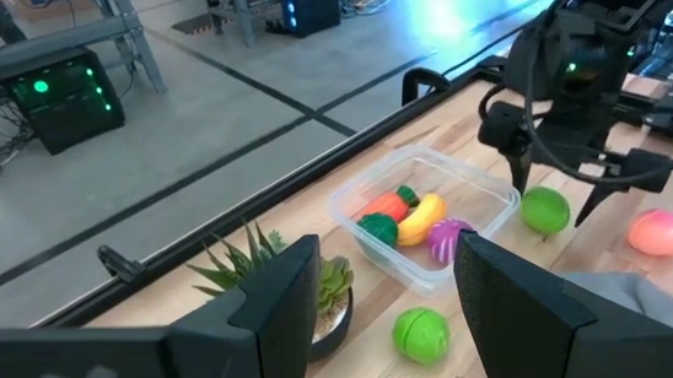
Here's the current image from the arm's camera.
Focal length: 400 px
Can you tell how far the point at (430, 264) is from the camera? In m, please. ~0.460 m
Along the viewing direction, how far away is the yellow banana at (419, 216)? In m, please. ~0.475 m
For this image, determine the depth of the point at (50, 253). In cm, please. ~174.8 cm
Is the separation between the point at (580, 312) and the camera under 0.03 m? nope
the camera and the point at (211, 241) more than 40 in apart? nope
